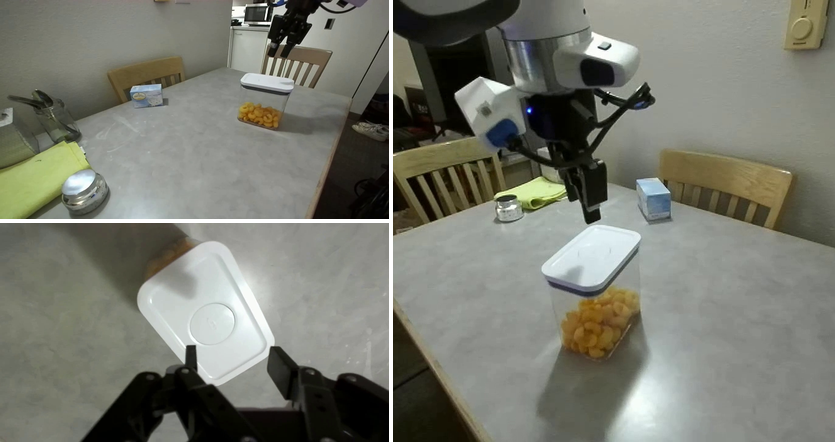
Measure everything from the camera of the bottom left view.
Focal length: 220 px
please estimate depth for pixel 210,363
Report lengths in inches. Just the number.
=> 10.9
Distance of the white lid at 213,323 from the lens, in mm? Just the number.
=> 246
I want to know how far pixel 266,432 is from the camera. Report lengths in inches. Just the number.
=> 3.3
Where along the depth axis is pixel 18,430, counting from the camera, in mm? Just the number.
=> 474
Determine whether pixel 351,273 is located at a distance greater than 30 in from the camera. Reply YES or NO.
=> NO
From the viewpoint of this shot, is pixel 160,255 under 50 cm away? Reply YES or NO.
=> YES
